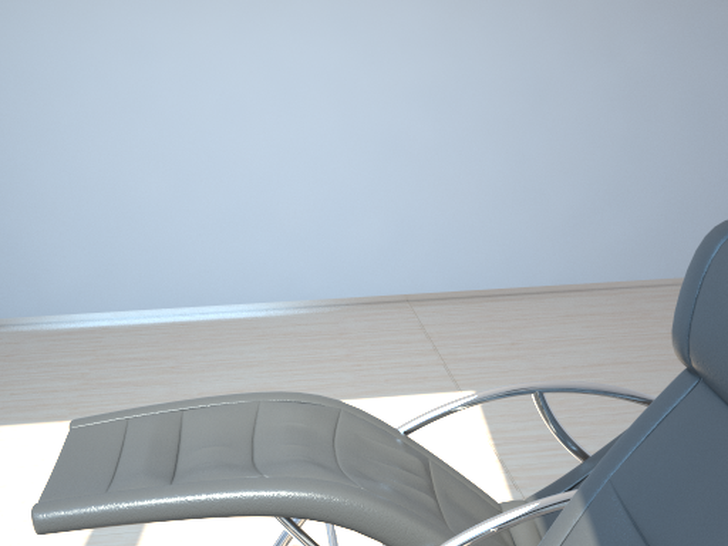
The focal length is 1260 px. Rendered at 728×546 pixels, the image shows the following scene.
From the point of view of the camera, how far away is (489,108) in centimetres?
724

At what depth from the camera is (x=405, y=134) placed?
7.22 meters

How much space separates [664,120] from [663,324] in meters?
1.43

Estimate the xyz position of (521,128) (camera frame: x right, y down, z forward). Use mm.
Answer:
(912, -839, 7274)

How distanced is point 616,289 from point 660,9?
1672 mm

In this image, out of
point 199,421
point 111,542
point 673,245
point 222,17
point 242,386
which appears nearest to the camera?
point 199,421

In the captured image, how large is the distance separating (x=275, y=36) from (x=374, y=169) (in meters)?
0.93

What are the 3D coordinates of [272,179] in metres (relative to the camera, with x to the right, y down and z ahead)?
(-0.51, -0.53, 7.20)

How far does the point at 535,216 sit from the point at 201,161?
1.95 metres

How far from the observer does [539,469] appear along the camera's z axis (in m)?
4.53

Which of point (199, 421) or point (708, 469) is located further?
point (199, 421)

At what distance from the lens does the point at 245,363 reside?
619 centimetres

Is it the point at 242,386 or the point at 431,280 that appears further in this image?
the point at 431,280

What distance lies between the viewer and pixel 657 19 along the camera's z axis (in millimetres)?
7224

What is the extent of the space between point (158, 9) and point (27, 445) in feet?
9.26

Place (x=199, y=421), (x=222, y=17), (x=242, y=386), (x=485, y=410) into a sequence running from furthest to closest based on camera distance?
(x=222, y=17), (x=242, y=386), (x=485, y=410), (x=199, y=421)

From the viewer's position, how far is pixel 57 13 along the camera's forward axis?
22.8 ft

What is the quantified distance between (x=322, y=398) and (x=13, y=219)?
4.41 meters

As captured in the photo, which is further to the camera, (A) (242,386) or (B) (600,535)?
(A) (242,386)

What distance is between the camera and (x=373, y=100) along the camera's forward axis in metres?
7.17

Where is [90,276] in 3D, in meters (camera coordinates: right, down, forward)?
(-1.52, 0.02, 7.22)

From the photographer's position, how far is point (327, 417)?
10.00 ft

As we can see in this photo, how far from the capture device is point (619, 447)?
220cm
